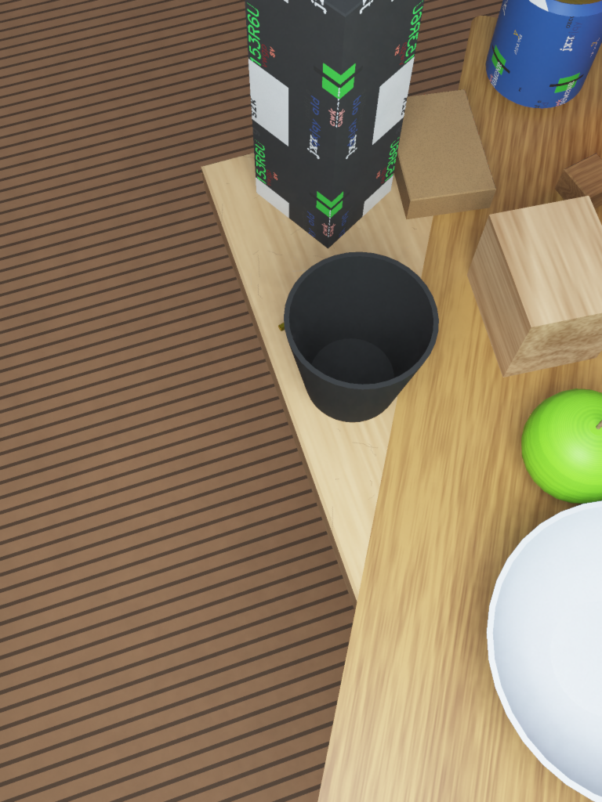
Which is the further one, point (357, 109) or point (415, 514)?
point (415, 514)

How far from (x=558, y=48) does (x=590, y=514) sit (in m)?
0.32

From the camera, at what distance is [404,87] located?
1.661 feet

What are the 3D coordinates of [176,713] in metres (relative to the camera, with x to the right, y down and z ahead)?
(-0.173, 0.434, 1.178)

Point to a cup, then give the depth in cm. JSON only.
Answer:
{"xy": [359, 332], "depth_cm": 55.0}

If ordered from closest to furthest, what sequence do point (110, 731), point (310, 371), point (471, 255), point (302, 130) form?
point (310, 371)
point (302, 130)
point (471, 255)
point (110, 731)

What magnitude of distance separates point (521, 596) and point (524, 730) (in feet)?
0.25

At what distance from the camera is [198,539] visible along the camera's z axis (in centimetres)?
127.2

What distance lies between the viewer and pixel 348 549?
0.51m

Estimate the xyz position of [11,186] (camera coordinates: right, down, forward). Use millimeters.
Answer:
(-516, -382, 1512)

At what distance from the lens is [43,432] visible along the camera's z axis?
1334mm

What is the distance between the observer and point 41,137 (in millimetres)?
1554

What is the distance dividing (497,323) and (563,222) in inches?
2.87

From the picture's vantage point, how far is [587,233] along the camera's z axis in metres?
0.51

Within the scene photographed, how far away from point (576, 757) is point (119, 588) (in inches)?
35.51

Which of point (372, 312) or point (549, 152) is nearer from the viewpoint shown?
point (372, 312)

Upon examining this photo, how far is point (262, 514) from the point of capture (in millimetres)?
1288

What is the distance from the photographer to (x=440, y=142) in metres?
0.59
